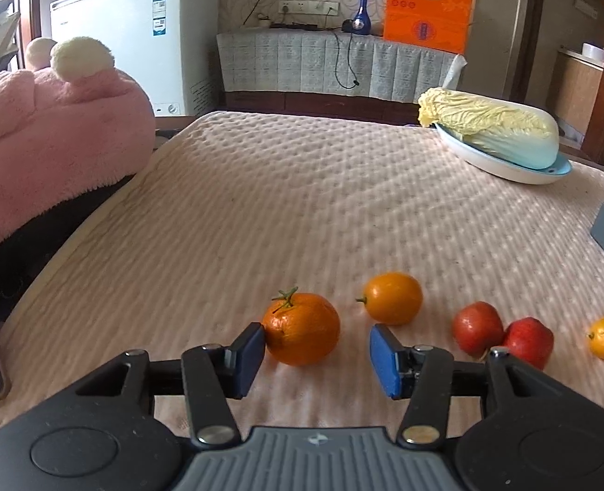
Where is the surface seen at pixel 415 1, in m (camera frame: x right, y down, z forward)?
(0.501, -1.118, 1.234)

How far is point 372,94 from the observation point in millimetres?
1562

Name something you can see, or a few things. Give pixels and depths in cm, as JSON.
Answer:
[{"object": "pink plush toy", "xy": [55, 145], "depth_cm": 21.0}, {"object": "stemmed tangerine", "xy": [302, 329], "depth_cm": 14.4}]

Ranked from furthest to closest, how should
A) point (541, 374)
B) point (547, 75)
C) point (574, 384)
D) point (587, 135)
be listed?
point (547, 75) → point (587, 135) → point (574, 384) → point (541, 374)

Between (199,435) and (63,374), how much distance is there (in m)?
0.150

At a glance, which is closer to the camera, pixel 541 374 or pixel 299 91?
pixel 541 374

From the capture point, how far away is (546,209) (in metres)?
0.314

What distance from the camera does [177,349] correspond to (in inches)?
6.82

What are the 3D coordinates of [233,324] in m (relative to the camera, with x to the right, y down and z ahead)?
(-0.039, 0.044, 0.189)

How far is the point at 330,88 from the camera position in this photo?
1576mm

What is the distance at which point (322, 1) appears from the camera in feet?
5.319

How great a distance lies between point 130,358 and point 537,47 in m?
3.775

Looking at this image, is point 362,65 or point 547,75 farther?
point 547,75

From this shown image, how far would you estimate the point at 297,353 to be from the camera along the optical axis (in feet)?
0.481

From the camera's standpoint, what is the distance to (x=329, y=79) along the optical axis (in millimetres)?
1543

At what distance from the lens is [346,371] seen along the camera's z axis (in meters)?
0.169

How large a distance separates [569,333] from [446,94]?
32.7 centimetres

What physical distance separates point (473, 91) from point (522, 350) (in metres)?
2.120
